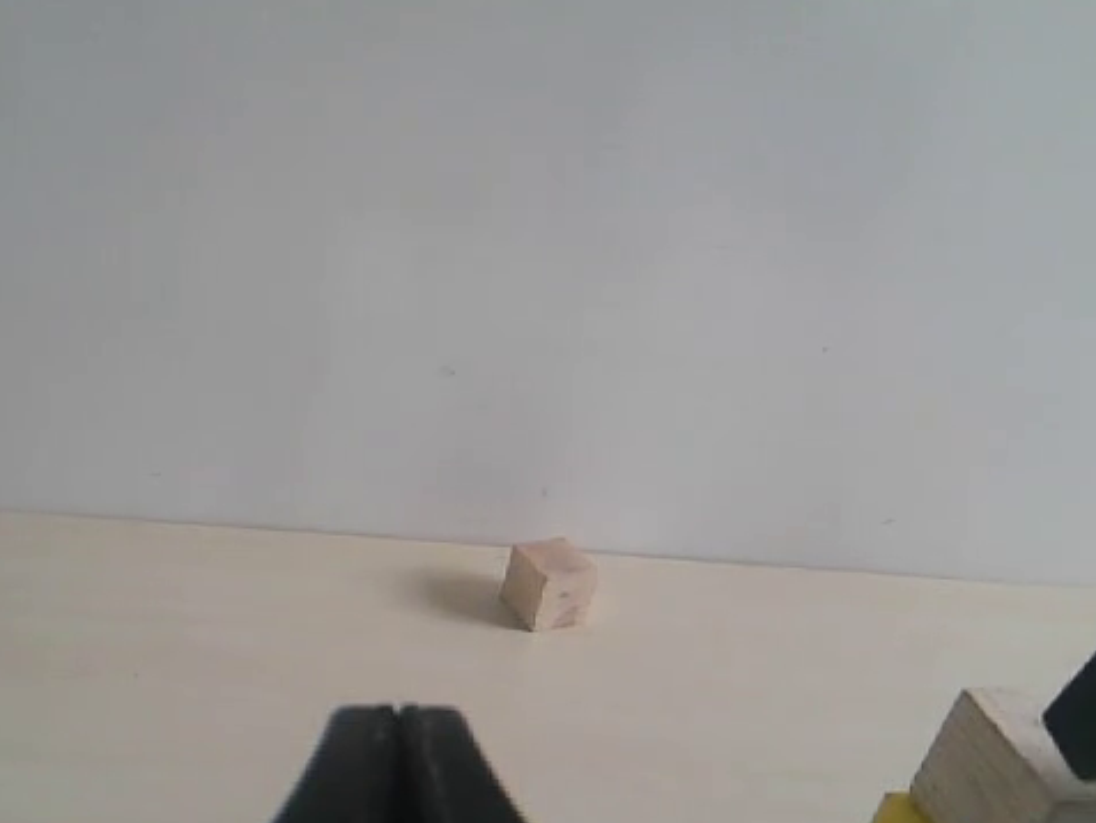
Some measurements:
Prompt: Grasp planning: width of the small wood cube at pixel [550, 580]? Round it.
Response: 6 cm

